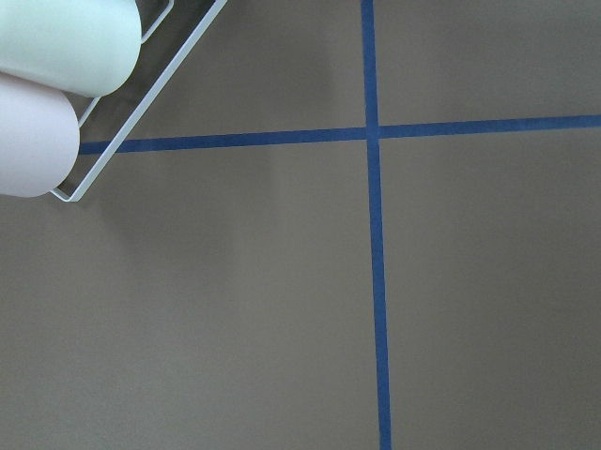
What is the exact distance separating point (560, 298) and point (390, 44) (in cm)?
24.9

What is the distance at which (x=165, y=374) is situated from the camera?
36.6cm

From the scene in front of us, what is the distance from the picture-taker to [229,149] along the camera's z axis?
35.3 cm

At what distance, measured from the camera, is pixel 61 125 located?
256mm

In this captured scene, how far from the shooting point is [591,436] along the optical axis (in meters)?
0.36

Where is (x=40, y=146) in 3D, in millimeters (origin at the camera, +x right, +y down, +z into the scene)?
(-147, -46, 247)

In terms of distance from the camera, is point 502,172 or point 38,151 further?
point 502,172

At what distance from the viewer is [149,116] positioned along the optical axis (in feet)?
1.16

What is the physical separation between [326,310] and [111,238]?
0.613ft

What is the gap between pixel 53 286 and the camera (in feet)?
1.19

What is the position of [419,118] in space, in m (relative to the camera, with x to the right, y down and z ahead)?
(0.095, -0.088, 0.350)

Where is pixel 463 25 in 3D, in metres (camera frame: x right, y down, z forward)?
(0.128, -0.160, 0.345)

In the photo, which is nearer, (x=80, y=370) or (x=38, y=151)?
(x=38, y=151)

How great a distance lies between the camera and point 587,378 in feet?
1.19

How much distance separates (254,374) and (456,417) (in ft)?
0.57

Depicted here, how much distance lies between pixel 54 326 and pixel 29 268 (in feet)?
0.17

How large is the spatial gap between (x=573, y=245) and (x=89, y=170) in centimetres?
39.8

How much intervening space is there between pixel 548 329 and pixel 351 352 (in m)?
0.16

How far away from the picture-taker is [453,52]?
0.35m

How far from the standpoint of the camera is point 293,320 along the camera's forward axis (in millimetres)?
362
